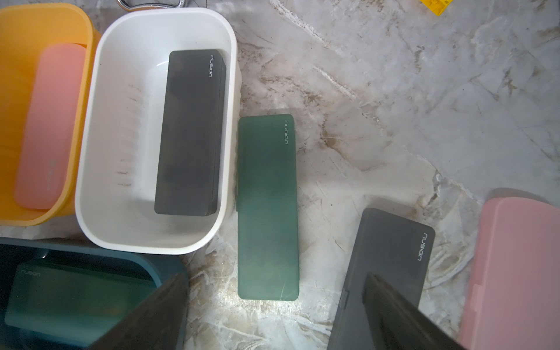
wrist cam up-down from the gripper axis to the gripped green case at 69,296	down: 13.5 cm
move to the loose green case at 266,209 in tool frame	left: 1.3 cm, down: 4.6 cm, forward: 12.2 cm
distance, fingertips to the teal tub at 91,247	21.5 cm
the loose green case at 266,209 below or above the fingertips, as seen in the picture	above
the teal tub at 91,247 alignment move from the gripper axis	left: 18.9 cm, down: 6.3 cm
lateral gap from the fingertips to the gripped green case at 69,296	left: 24.4 cm
